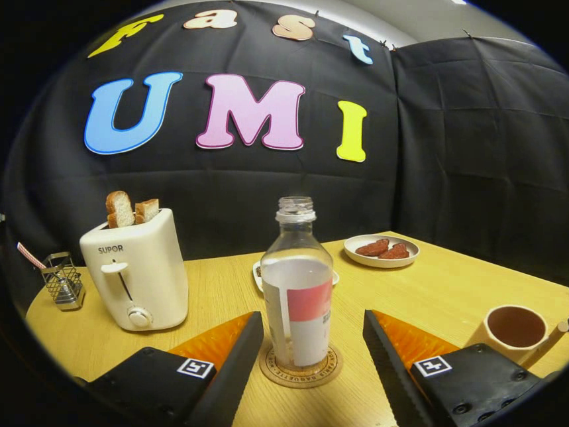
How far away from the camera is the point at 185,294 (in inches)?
11.87

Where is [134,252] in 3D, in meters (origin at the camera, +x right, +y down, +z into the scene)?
(-0.170, 0.045, 0.197)

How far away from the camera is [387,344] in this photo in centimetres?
8.2

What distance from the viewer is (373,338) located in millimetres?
99

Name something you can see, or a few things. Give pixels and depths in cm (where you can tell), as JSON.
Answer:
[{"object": "toaster", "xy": [136, 271], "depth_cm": 19.9}, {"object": "wire holder", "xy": [63, 281]}]

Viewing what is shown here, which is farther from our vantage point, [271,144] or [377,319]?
[271,144]

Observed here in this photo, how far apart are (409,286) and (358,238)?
0.852 ft

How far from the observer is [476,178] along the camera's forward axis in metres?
0.657

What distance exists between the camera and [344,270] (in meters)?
0.446

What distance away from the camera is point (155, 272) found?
0.216m

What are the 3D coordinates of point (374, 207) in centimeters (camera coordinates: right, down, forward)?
(39.8, -3.2, 90.6)

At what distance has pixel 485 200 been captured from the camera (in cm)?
62.9

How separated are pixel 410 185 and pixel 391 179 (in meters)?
0.106

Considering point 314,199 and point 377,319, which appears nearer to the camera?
point 377,319

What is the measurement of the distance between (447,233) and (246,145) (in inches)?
37.49

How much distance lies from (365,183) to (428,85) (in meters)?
0.779

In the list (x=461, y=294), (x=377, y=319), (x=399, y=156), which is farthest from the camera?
(x=399, y=156)

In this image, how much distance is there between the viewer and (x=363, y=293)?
1.118ft
